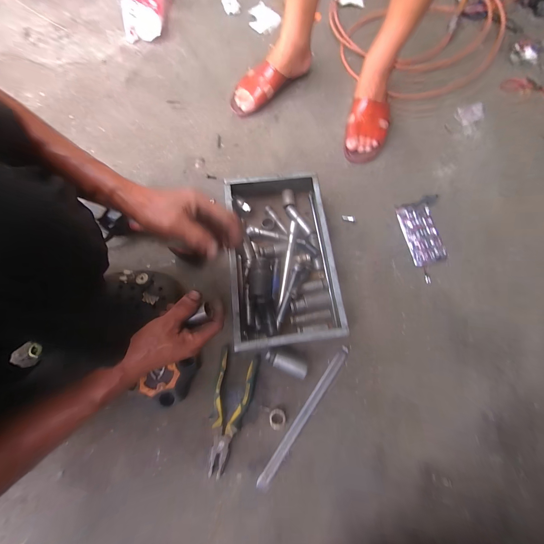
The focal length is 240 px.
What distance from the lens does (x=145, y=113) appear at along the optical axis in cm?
66.5

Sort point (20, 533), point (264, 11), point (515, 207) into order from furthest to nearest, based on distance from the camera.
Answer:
point (264, 11), point (515, 207), point (20, 533)

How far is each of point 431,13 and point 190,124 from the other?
2.660 ft

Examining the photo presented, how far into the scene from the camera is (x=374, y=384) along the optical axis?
0.458m

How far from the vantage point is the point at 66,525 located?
1.285ft

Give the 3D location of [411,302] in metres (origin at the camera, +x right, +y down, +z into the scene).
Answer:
(0.293, 0.065, 0.506)

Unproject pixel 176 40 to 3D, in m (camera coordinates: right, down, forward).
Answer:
(-0.300, -0.731, 0.763)

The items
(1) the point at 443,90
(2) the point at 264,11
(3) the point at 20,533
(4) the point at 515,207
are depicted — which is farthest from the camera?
(2) the point at 264,11

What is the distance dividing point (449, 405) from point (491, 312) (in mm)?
216

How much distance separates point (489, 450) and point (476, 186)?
21.94 inches

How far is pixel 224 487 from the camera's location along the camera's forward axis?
39.9 centimetres

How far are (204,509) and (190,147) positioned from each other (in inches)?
29.99

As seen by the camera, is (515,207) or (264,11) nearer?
(515,207)

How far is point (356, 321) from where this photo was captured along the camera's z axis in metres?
0.495

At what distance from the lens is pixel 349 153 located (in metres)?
0.602

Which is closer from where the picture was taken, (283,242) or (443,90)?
(283,242)

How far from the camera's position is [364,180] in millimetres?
591

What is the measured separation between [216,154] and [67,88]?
49.5 centimetres

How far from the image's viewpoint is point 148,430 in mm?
420

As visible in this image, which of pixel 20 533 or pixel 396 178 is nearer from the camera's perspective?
pixel 20 533

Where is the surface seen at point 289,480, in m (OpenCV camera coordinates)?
(0.028, 0.339, 0.393)

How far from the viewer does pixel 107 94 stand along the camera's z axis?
67.8cm

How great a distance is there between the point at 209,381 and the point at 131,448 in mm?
167
